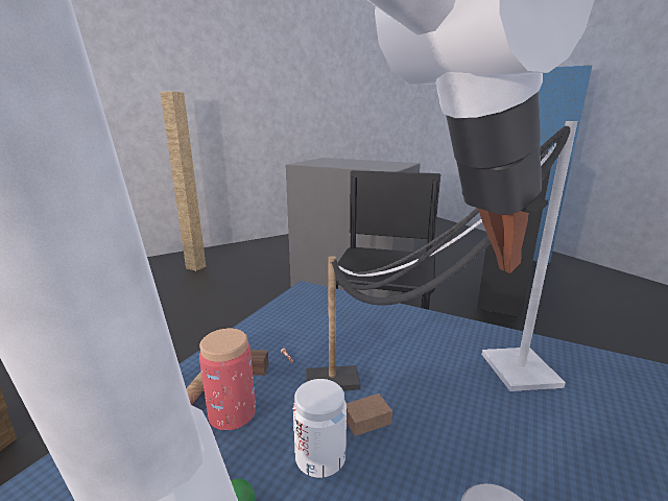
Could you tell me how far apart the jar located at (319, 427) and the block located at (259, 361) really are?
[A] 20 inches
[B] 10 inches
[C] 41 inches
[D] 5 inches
B

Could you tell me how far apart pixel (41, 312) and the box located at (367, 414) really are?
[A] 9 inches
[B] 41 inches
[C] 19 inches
C

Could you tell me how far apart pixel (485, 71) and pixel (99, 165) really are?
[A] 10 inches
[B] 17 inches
A

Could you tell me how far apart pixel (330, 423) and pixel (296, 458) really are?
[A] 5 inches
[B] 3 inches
B

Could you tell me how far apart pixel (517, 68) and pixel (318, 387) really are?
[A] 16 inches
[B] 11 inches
A

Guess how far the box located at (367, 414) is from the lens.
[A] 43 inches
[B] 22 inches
B

